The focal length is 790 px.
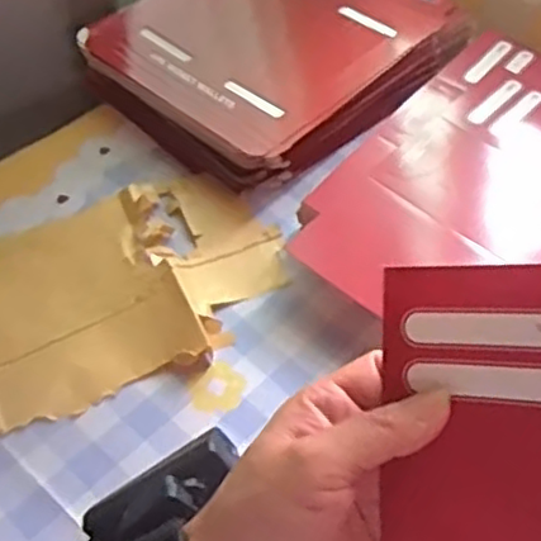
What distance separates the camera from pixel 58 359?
1.621ft

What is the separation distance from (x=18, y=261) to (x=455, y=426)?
35.2cm

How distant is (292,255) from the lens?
534mm

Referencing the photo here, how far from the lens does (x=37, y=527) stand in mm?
426

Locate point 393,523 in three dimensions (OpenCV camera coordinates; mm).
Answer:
(49, 101, 306)

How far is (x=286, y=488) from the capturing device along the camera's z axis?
27.9 centimetres

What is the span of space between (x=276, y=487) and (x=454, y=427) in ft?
0.234

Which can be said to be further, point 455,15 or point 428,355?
point 455,15

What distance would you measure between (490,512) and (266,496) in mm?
85

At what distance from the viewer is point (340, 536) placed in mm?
289

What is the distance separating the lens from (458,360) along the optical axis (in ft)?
0.966

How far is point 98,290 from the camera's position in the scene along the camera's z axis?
529 millimetres

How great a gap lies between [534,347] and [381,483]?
0.082 meters

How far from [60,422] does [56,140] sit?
0.246 m

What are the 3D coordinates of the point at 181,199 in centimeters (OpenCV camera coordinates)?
(-6.4, -5.1, 57.7)

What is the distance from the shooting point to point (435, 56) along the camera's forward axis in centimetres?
64.9

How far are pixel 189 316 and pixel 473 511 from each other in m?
0.248

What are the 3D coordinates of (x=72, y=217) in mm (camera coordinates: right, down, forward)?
(-140, -37, 569)

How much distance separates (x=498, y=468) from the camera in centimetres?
28.7
